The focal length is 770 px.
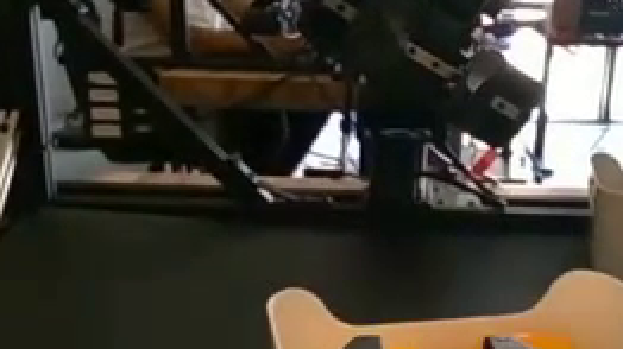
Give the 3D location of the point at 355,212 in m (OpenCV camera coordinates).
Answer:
(0.046, 0.040, 0.783)

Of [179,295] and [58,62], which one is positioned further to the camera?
[58,62]

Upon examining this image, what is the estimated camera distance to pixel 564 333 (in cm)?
38.9

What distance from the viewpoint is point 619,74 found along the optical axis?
397.7 cm

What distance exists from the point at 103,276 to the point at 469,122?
32.3 centimetres

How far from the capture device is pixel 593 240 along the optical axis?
2.108ft

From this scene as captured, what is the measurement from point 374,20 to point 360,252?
22.5cm

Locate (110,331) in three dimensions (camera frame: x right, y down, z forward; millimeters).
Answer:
(-139, 111, 546)

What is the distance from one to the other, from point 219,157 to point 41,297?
0.833 feet

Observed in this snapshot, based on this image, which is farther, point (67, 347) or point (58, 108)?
point (58, 108)

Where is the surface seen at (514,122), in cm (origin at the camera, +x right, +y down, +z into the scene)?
(15.9, -4.0, 59.8)

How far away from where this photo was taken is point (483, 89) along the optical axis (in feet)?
1.936

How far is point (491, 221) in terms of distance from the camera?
0.775 metres

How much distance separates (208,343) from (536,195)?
0.444 metres

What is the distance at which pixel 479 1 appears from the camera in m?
0.579

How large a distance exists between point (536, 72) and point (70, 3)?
1.466 feet

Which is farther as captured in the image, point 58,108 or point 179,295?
point 58,108

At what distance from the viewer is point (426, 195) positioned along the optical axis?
0.786 m

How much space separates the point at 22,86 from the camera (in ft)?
2.622

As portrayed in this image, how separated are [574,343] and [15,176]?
2.006 ft

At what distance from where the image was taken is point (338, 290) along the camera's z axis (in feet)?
2.022
